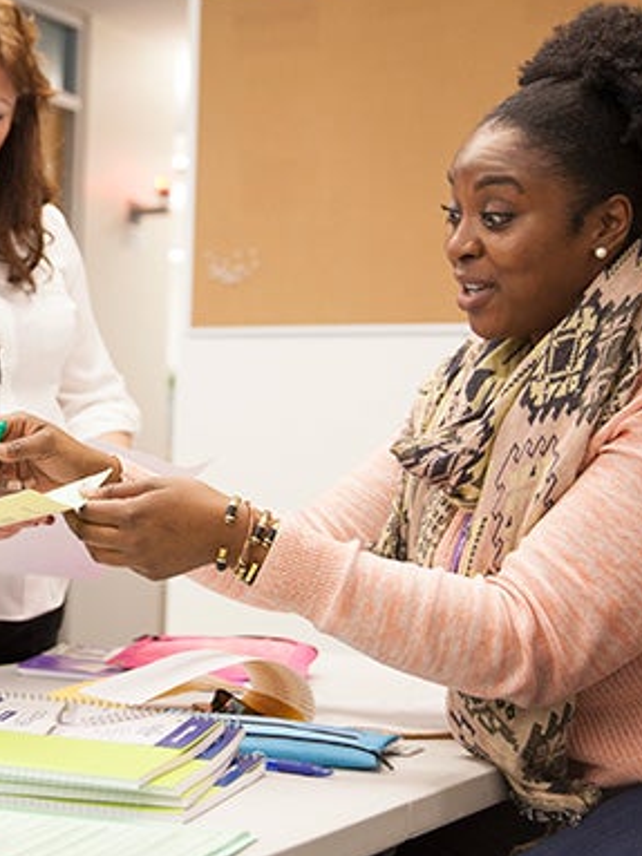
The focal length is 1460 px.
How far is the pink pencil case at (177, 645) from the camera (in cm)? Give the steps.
Opposite edges: (116, 650), (317, 657)
True span ≈ 27.2 cm
Apparent span = √((317 - 116)² + (657 - 650)²) = 201 px
Distance from the camera = focal length · true span / apparent span = 1460 · 27.2 / 201 = 197.6 cm
